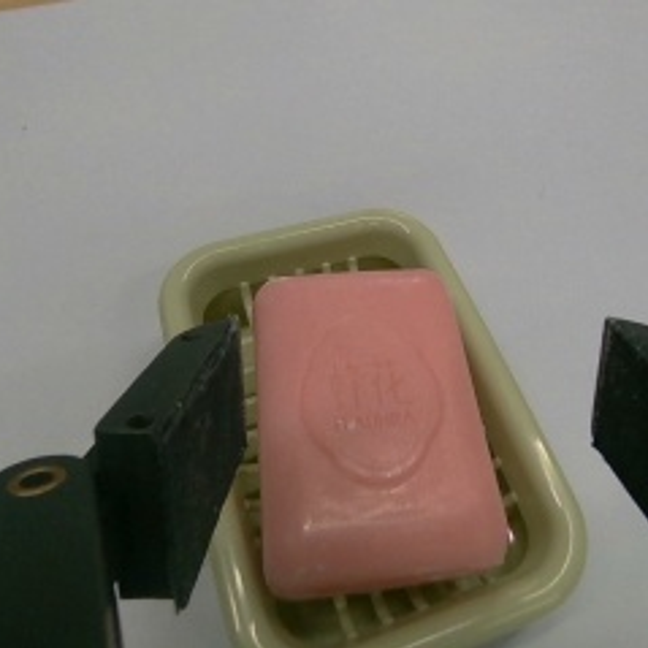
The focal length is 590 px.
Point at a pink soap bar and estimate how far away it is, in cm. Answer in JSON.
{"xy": [383, 513], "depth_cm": 12.5}
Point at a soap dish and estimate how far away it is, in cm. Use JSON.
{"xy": [451, 614], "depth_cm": 12.9}
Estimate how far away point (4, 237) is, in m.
0.213
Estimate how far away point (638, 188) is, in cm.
24.5
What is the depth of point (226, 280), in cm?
17.8
